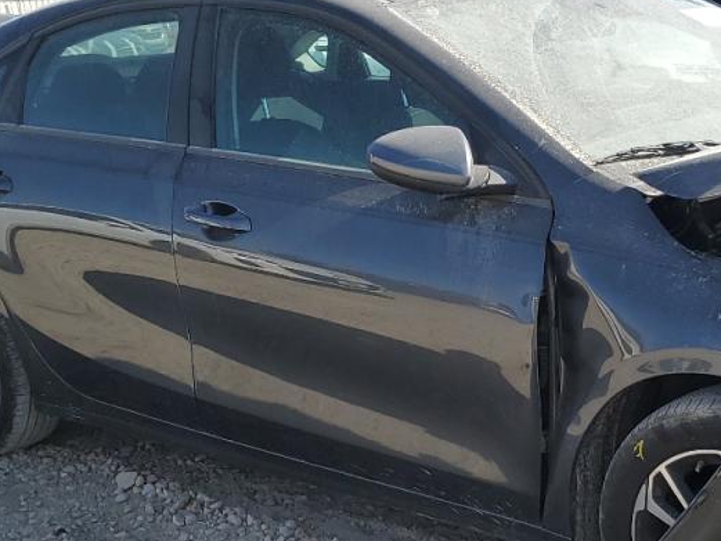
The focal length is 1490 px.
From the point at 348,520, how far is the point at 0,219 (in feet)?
5.12

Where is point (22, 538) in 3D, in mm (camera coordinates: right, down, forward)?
(-1094, 877, 4924)

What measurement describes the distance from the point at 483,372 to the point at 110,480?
1.96 meters

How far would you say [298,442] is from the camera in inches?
172

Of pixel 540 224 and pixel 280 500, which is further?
pixel 280 500

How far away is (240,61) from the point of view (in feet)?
15.0

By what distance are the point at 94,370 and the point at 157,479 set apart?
52cm

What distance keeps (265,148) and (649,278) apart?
4.51 feet

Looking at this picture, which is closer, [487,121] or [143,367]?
[487,121]

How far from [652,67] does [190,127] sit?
1.41 meters

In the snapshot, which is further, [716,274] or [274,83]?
[274,83]

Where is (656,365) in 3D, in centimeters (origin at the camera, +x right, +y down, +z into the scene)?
(70, 23, 349)

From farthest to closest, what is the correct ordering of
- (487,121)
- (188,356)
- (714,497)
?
(188,356)
(487,121)
(714,497)

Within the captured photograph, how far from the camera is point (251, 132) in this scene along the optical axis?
450 centimetres

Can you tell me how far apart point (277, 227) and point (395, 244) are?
0.43 m

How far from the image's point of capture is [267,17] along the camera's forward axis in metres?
4.52

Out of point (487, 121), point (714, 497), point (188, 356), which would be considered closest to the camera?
point (714, 497)

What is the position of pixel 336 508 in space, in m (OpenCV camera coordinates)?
(-0.08, 0.78, 4.86)

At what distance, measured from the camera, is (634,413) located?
12.0ft

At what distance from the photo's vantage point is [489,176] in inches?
150

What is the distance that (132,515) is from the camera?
5.02m

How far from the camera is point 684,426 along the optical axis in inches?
135

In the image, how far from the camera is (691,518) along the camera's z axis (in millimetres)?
3255
